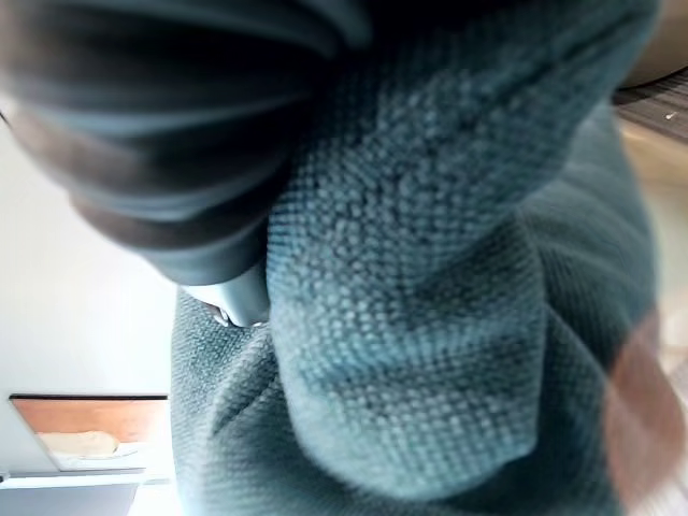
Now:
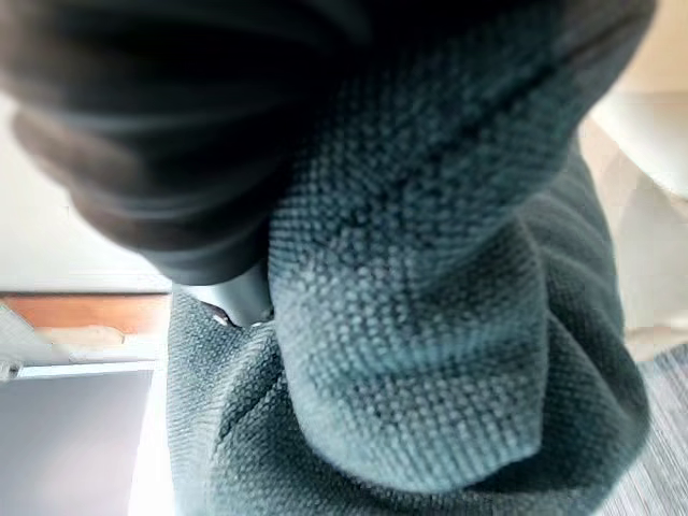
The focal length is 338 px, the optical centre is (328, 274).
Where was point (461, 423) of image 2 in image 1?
moved
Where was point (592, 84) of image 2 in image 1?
on the gripper
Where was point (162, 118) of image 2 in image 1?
on the gripper
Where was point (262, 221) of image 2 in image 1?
on the gripper
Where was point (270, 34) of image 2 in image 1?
on the gripper
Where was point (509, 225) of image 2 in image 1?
on the gripper
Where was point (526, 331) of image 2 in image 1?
on the gripper
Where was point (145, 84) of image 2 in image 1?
on the gripper
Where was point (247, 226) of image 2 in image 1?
on the gripper
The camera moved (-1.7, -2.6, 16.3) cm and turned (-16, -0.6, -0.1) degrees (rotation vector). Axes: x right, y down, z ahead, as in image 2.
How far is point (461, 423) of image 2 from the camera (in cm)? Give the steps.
Same point in image 1: it moved, so can't triangulate
Depth by eye ≈ 6.8 cm
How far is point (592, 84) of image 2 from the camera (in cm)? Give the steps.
Same point in image 1: it moves with the camera, so can't triangulate
Depth by eye ≈ 5.3 cm
